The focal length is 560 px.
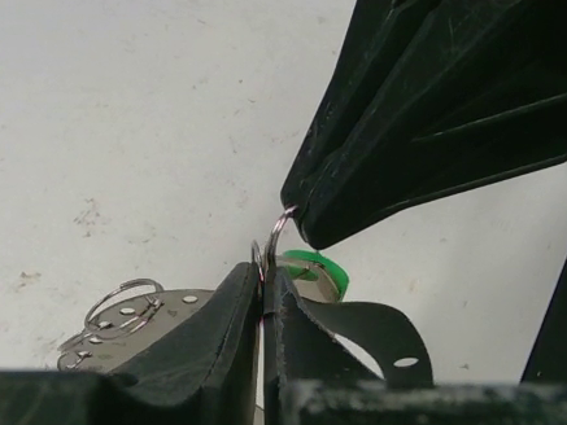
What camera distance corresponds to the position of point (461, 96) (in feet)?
0.429

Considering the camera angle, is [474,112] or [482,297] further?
[482,297]

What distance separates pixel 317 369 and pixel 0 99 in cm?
54.2

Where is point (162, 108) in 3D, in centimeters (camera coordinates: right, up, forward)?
(-11.4, 9.9, 53.2)

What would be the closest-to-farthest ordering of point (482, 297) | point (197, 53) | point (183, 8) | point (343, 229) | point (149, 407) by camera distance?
point (149, 407)
point (343, 229)
point (482, 297)
point (197, 53)
point (183, 8)

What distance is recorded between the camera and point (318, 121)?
14.8 centimetres

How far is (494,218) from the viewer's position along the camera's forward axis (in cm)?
47.8

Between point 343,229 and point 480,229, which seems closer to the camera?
point 343,229

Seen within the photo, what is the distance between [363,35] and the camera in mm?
139

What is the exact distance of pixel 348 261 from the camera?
0.447 m

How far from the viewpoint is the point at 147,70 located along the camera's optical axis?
560 mm

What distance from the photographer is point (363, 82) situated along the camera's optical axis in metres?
0.139

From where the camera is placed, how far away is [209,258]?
444 mm

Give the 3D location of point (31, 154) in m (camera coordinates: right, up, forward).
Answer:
(-0.222, 0.051, 0.494)

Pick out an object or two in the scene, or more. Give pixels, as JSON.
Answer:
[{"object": "keyring", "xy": [131, 333]}, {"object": "green key", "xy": [315, 272]}]

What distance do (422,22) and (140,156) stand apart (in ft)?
1.303

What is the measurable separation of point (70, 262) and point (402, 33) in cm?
36.8

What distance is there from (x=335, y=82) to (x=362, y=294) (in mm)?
307
